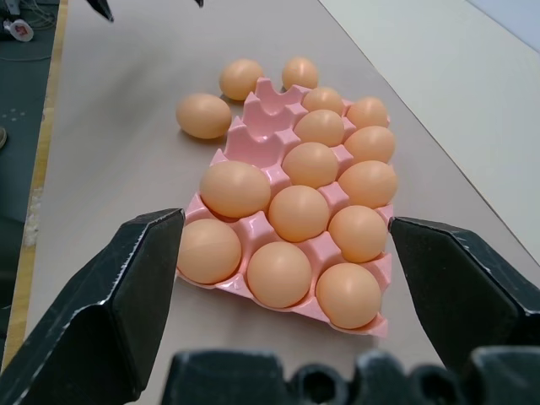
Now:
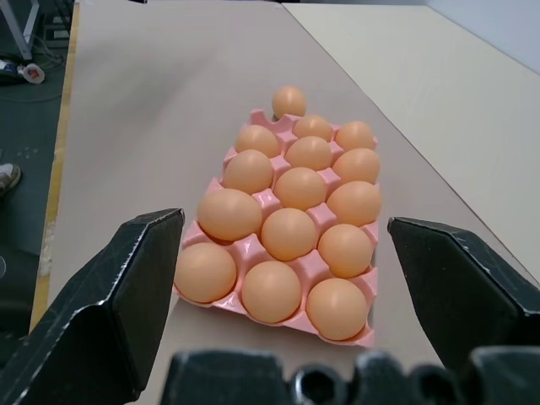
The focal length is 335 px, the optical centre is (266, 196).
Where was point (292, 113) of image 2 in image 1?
[302, 85]
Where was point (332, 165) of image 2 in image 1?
[343, 143]
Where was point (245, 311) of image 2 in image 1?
[251, 295]
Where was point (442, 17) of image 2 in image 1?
out of view
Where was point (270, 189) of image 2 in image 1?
[279, 164]
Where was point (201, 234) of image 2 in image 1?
[203, 210]
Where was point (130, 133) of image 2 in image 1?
[126, 96]
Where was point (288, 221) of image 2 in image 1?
[299, 199]
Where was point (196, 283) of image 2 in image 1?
[198, 263]
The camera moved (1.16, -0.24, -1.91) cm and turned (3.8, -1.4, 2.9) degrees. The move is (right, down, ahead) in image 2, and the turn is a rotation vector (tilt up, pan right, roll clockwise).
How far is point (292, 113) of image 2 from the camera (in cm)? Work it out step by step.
Same point in image 1: (302, 85)
Lens distortion: small
Without the rotation = (302, 85) rotated by (-3.8, 1.4, -2.9) degrees = (304, 107)
Parallax in x = 304 - 292 = 12 px
Pixels from centre = 304 - 266 = 38 px
Depth = (focal length × move right - pixels from centre × move ahead) / parallax = (335 × 1.16 - 38 × (-1.91)) / 12 = (388.6 - (-72.58)) / 12 = 461.18 / 12 = 38.4 cm
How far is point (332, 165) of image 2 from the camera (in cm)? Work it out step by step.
Same point in image 1: (343, 143)
Lens distortion: small
Without the rotation = (343, 143) rotated by (-3.8, 1.4, -2.9) degrees = (349, 161)
Parallax in x = 349 - 332 = 17 px
Pixels from centre = 349 - 266 = 83 px
Depth = (focal length × move right - pixels from centre × move ahead) / parallax = (335 × 1.16 - 83 × (-1.91)) / 17 = (388.6 - (-158.53)) / 17 = 547.13 / 17 = 32.2 cm
